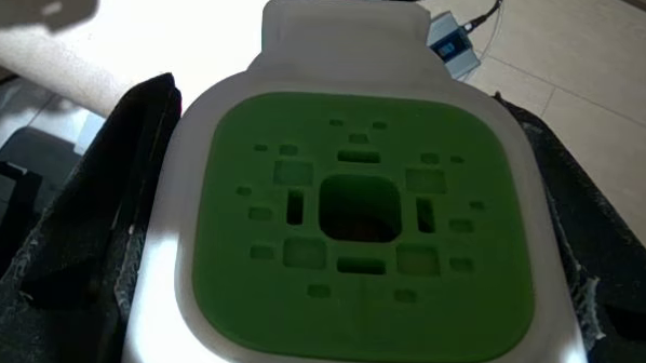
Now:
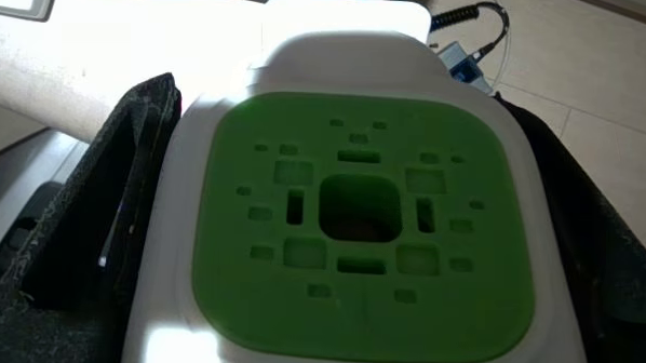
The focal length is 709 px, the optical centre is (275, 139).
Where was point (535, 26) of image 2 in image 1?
[528, 1]
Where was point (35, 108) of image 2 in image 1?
[32, 70]
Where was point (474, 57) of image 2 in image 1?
[465, 28]
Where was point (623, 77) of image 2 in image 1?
[609, 59]
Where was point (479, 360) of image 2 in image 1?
on the gripper
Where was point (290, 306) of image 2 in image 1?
on the gripper
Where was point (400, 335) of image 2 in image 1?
on the gripper
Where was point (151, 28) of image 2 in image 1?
out of view
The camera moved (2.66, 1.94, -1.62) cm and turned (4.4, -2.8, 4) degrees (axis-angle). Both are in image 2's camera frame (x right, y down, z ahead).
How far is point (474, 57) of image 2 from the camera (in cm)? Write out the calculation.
Match in image 1: (465, 28)
Lens distortion: small
Corrected for the turn = (465, 28) rotated by (-4.4, 2.8, -4) degrees = (494, 68)
Disparity in x = 494 − 474 = 20 px
Pixels from centre = 494 − 275 = 219 px
Depth = (focal length × move right − pixels from centre × move ahead) ÷ disparity = (709 × 2.66 − 219 × (-1.62)) ÷ 20 = (1885.94 − (-354.78)) ÷ 20 = 2240.72 ÷ 20 = 112.0 cm
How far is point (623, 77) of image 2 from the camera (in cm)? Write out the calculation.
Match in image 1: (609, 59)
Lens distortion: small
Corrected for the turn = (609, 59) rotated by (-4.4, 2.8, -4) degrees = (645, 88)
Disparity in x = 645 − 623 = 22 px
Pixels from centre = 645 − 275 = 370 px
Depth = (focal length × move right − pixels from centre × move ahead) ÷ disparity = (709 × 2.66 − 370 × (-1.62)) ÷ 22 = (1885.94 − (-599.4)) ÷ 22 = 2485.34 ÷ 22 = 113.0 cm
